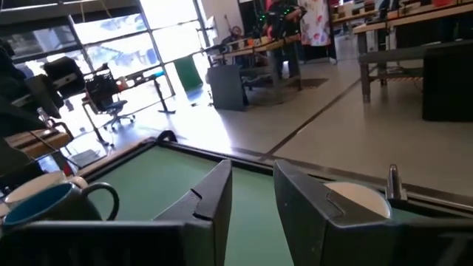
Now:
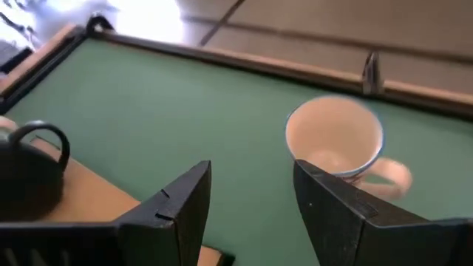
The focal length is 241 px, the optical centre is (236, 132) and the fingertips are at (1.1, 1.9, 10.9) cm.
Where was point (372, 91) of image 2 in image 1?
[395, 196]
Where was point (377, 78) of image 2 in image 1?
[397, 184]
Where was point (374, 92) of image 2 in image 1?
[396, 198]
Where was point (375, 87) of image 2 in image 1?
[397, 193]
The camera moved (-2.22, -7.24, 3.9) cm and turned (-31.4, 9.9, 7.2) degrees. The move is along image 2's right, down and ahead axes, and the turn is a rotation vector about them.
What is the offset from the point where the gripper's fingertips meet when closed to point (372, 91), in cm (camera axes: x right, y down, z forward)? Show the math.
Match in image 1: (395, 196)
Lens distortion: small
With the camera's turn undone = (395, 196) rotated by (31.4, -9.9, -7.2) degrees = (342, 44)
Parallax in y = 44 − 91 = -47 px
Pixels from centre = 44 − 132 = -88 px
Depth = (focal length × move down − pixels from centre × move ahead) ÷ parallax = (241 × (-7.24) − (-88) × 3.9) ÷ (-47) = (-1744.84 − (-343.2)) ÷ (-47) = -1401.64 ÷ (-47) = 29.8 cm
Right of the camera ≈ 17.0 cm
Down from the camera ≈ -5.2 cm
From the fingertips = (right, down, depth) − fingertips = (17.0, -5.2, 29.8) − (1.1, 1.9, 10.9) = (15.9, -7.1, 18.9) cm
If I closed now, would that point be between the fingertips? no
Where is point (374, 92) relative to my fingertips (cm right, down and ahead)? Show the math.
Match in image 1: (396, 198)
Lens distortion: small
With the camera's turn undone = (396, 198) rotated by (31.4, -9.9, -7.2) degrees = (342, 46)
Parallax in y = 46 − 92 = -46 px
Pixels from centre = 46 − 132 = -86 px
Depth = (focal length × move down − pixels from centre × move ahead) ÷ parallax = (241 × (-7.24) − (-86) × 3.9) ÷ (-46) = (-1744.84 − (-335.4)) ÷ (-46) = -1409.44 ÷ (-46) = 30.6 cm
Right of the camera = (x − centre x) × depth ÷ focal length = (374 − 236) × 30.6 ÷ 241 = 17.5 cm
Down from the camera = (y − centre y) × depth ÷ focal length = (92 − 132) × 30.6 ÷ 241 = -5.1 cm
From the fingertips = (right, down, depth) − fingertips = (17.5, -5.1, 30.6) − (1.1, 1.9, 10.9) = (16.4, -7.0, 19.7) cm
If I closed now, would that point be between the fingertips? no
